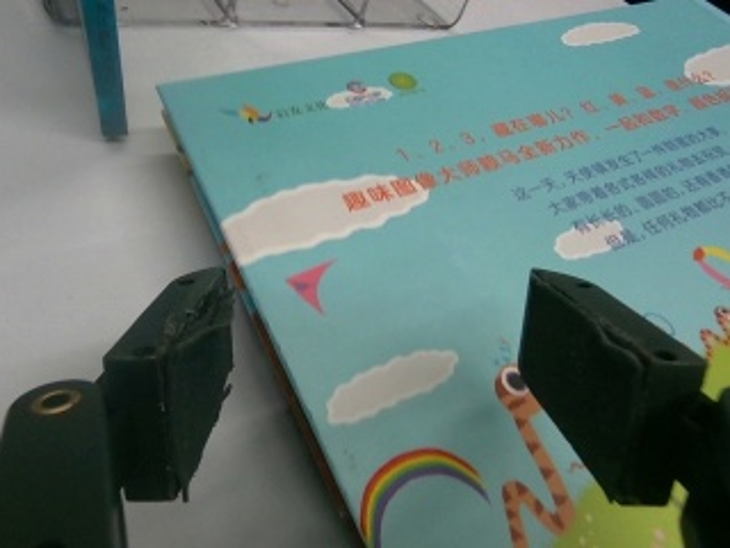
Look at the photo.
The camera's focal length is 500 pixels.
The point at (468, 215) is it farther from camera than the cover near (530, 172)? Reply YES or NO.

NO

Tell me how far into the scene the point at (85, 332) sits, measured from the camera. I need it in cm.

11.9

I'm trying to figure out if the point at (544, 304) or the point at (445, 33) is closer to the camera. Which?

point at (544, 304)

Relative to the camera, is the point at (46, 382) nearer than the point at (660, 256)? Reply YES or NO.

YES

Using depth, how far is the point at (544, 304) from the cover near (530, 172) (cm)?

8.6

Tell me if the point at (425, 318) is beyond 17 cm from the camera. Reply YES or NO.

NO

